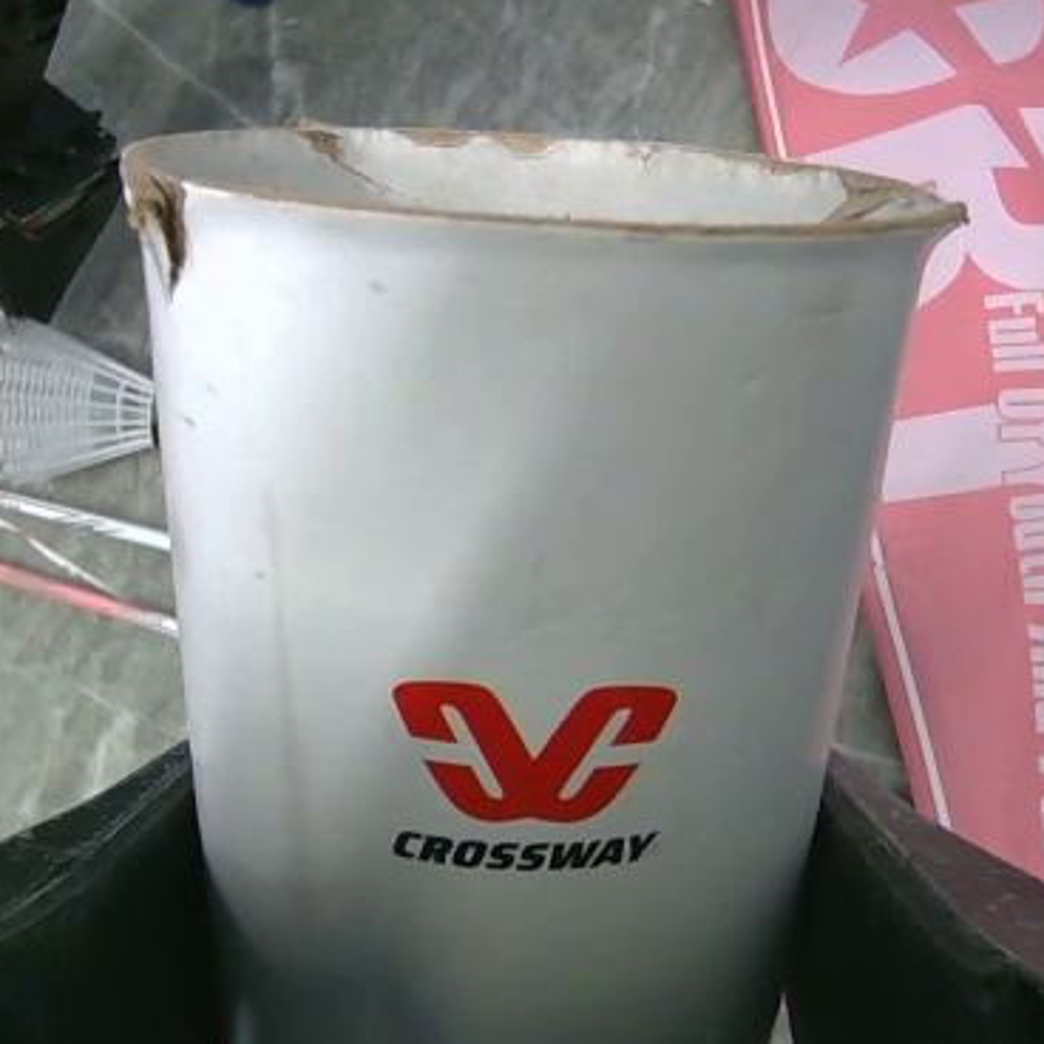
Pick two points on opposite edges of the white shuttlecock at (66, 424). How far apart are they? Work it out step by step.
Real span ≈ 5.7 cm
Edges: (66, 336), (66, 472)
Span in the image = 472 − 336 = 136 px
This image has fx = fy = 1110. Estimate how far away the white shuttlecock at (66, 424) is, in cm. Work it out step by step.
Depth = focal length × real span / span in the image = 1110 × 5.7 / 136 = 46.5 cm
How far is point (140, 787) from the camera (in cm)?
11.4
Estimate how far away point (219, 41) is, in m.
0.505
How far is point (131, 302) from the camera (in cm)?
46.6
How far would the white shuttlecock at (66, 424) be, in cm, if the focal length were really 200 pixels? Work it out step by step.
Depth = focal length × real span / span in the image = 200 × 5.7 / 136 = 8.4 cm
